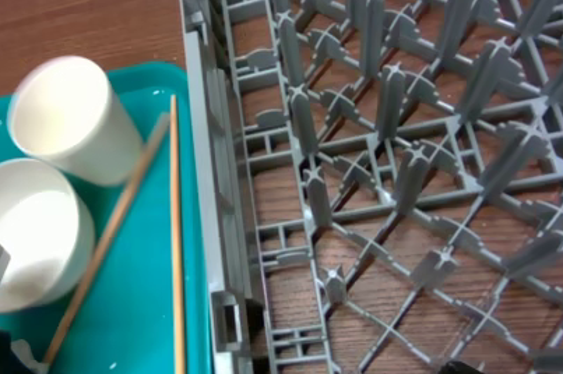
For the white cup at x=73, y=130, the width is 95 mm.
